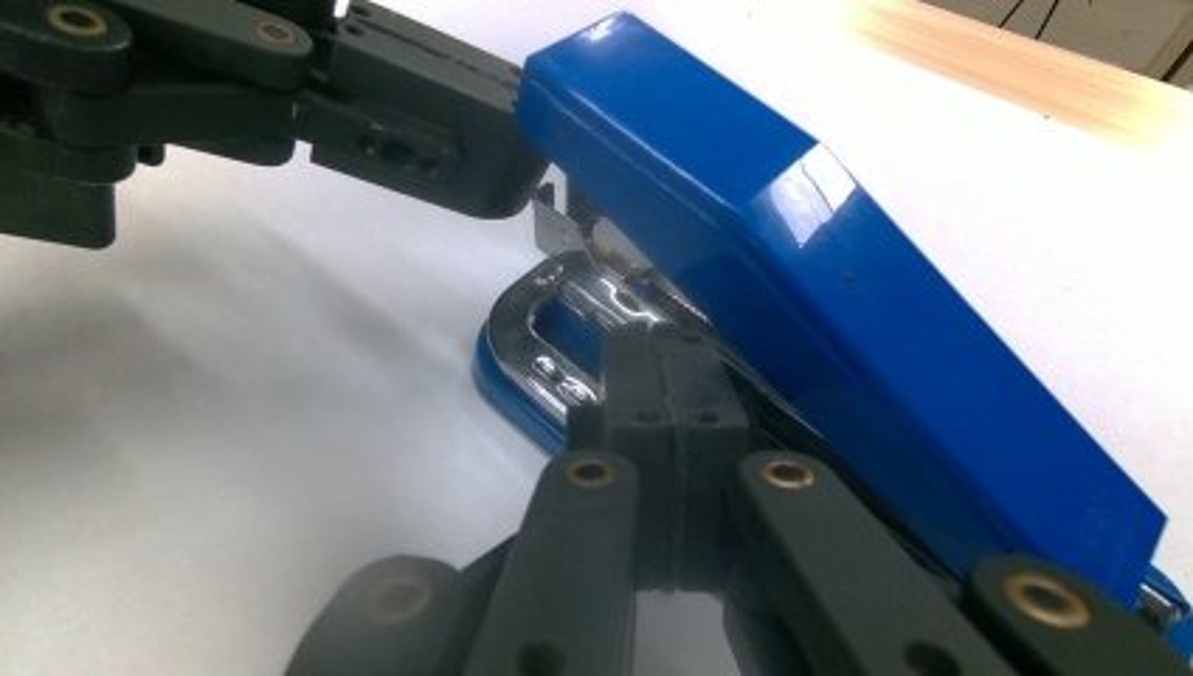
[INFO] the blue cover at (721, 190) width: 0.025 m
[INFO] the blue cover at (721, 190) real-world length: 0.096 m
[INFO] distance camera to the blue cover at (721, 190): 0.083 m
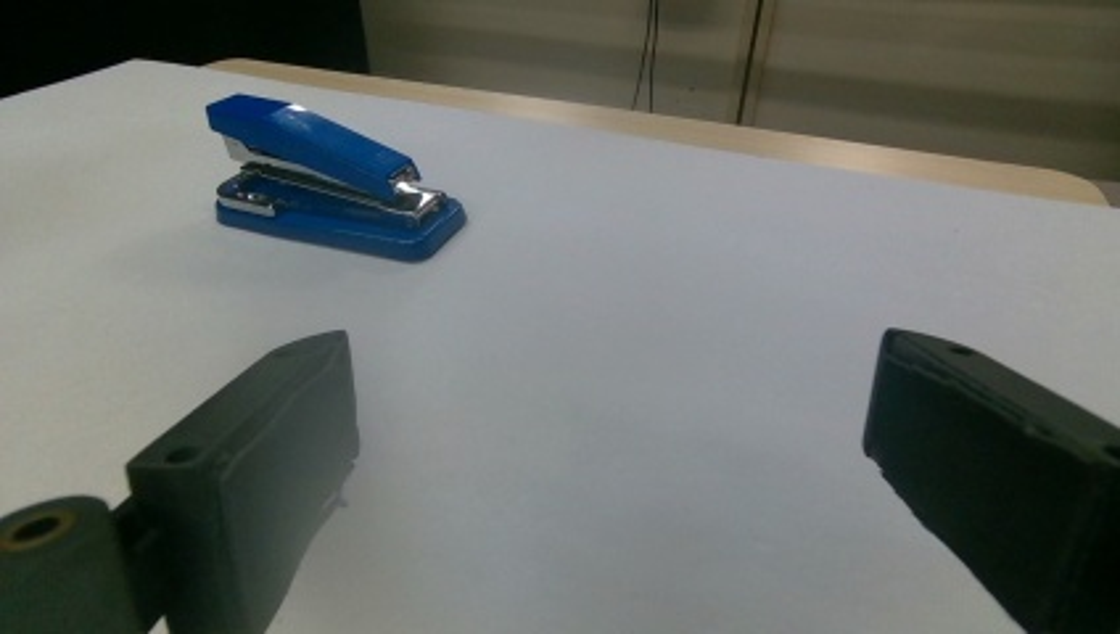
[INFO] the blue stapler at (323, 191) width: 0.057 m
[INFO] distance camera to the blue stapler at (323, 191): 0.285 m
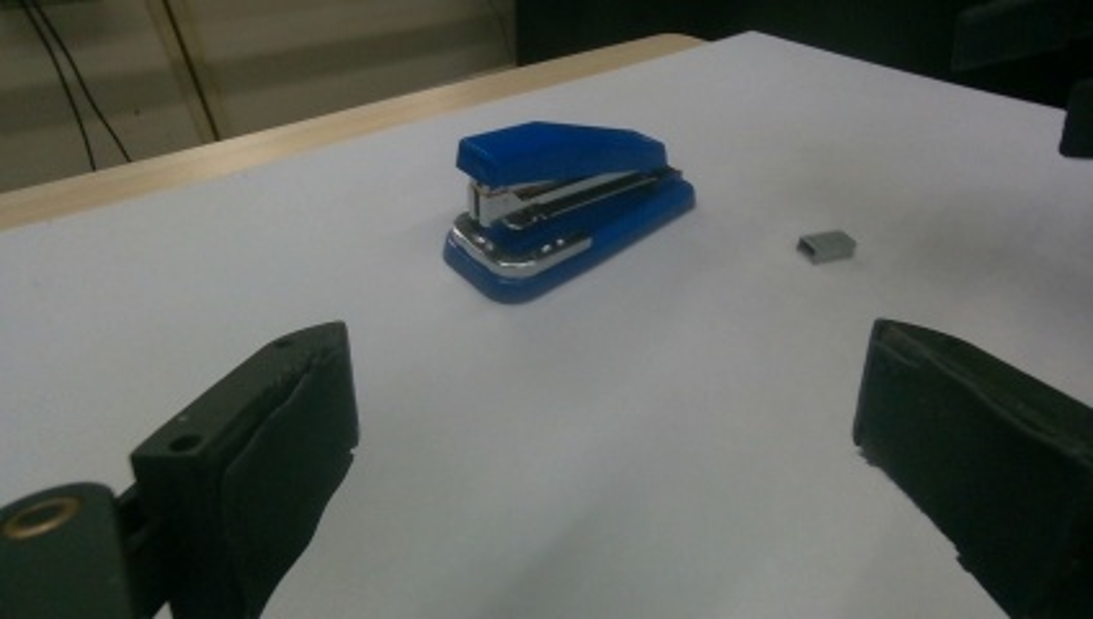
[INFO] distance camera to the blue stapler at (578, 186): 0.258 m
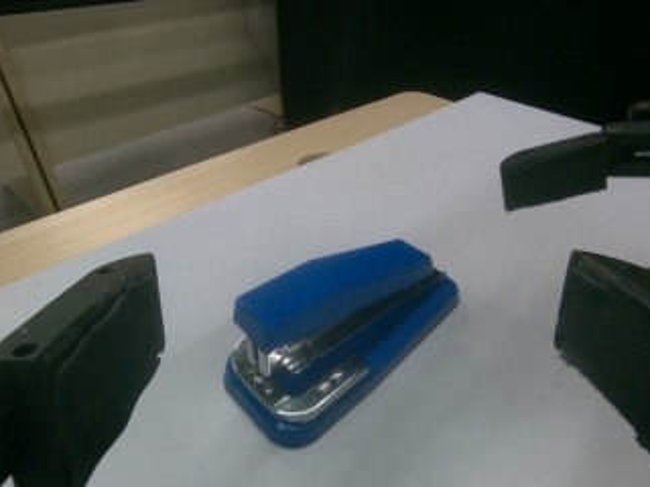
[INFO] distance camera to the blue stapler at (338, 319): 0.190 m
